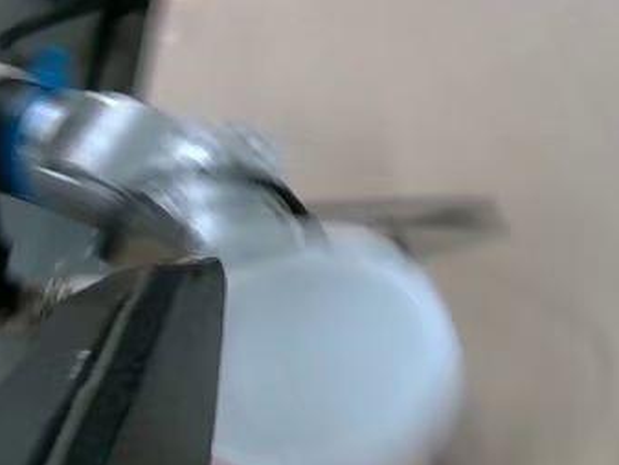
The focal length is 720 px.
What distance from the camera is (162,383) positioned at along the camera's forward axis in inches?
3.02

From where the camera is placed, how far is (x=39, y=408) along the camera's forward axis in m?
0.065

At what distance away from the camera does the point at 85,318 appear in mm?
76

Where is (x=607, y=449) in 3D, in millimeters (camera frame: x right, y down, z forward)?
(116, 85, 271)

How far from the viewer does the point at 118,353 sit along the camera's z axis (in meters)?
0.071

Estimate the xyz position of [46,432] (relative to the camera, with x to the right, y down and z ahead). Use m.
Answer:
(-0.022, 0.017, 0.063)

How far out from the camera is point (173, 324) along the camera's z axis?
0.265 ft

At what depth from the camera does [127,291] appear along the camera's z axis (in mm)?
80

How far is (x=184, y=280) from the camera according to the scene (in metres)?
0.086

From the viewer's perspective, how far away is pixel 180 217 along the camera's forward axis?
0.969 ft

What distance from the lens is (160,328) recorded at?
7.7cm

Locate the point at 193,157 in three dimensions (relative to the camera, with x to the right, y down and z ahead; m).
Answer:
(-0.048, -0.032, 0.309)
